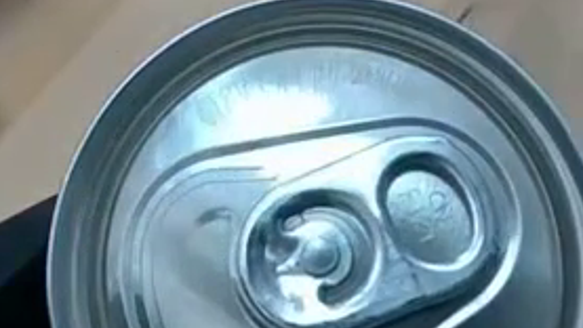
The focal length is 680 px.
| the surface at [365, 242] camera depth (centimetres) | 8.4 |
| range the surface at [487, 99] to the surface at [184, 114] (centimetres) | 3.9 |
| the surface at [487, 99] camera range (centimetres) | 8.9 |
| the surface at [302, 13] distance from the surface at [476, 66] (centimetres) | 2.4 |
| the surface at [476, 66] z distance from camera (centimetres) | 8.9 |
| the surface at [302, 13] camera distance (centimetres) | 9.1 |
| the surface at [350, 305] depth estimate (centimetres) | 8.2 |
